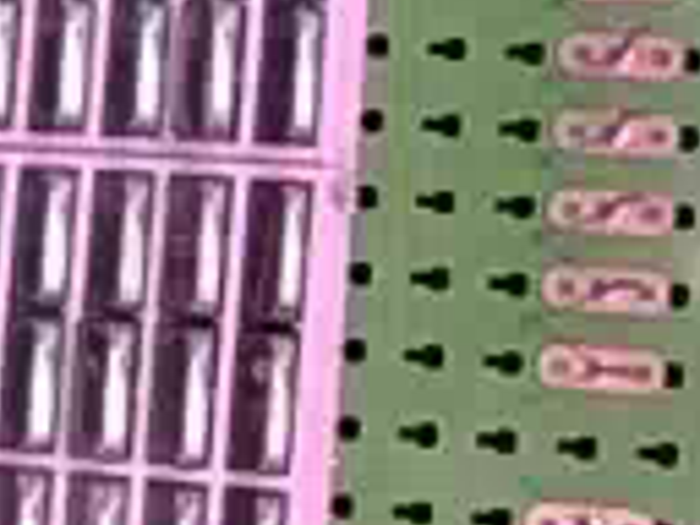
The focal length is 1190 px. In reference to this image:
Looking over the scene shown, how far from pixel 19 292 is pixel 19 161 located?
71mm

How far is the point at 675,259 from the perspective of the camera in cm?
74.8

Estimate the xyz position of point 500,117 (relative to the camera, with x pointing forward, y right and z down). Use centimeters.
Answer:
(76.6, 9.5, -9.2)

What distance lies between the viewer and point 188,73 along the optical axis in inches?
24.67

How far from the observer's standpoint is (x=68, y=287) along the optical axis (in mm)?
620

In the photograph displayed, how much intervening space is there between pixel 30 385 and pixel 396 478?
25.0cm

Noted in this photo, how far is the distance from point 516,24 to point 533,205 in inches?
4.59

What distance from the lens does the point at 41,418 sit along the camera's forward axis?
24.19 inches

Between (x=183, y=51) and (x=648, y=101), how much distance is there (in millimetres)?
306

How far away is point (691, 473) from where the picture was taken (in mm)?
735

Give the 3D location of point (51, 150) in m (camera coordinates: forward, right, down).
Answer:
(0.629, -0.160, -0.060)

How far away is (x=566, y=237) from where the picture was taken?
0.755 meters

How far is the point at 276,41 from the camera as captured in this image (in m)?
0.630

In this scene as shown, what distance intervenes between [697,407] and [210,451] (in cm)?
31.6

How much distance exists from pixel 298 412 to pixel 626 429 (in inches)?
9.59

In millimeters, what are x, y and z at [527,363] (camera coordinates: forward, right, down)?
(749, 111, 65)

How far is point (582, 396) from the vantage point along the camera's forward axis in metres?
0.745

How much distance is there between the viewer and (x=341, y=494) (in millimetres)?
761
